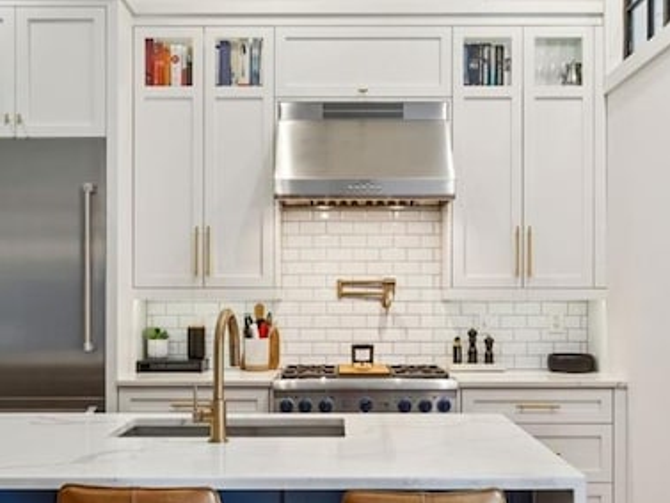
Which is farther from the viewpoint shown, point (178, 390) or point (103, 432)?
point (178, 390)

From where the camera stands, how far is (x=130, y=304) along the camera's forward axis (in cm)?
442

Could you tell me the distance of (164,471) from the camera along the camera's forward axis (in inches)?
79.4

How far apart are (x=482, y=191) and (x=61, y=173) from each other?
2.25 metres

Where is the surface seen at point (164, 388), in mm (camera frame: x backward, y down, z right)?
(-4107, 707, -880)

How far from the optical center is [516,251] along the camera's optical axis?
4.45 metres

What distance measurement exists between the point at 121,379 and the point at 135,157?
123cm

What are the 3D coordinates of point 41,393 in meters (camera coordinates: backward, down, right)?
(-4.09, 0.73, -1.50)

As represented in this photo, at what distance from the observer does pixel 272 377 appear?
417 centimetres

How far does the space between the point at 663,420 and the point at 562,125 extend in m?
1.72

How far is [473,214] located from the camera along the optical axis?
4.47m

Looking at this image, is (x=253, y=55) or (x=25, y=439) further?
(x=253, y=55)

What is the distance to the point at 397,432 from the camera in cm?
254

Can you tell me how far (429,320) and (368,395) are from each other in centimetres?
89

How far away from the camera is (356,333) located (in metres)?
4.78

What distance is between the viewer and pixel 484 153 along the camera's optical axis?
4.47 meters

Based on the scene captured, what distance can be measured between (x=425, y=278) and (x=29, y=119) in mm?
2356

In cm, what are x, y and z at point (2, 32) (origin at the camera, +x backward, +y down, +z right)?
(-425, -114, -173)

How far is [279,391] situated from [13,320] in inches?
55.9

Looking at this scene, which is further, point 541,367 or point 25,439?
point 541,367

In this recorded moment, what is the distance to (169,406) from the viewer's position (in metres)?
4.11
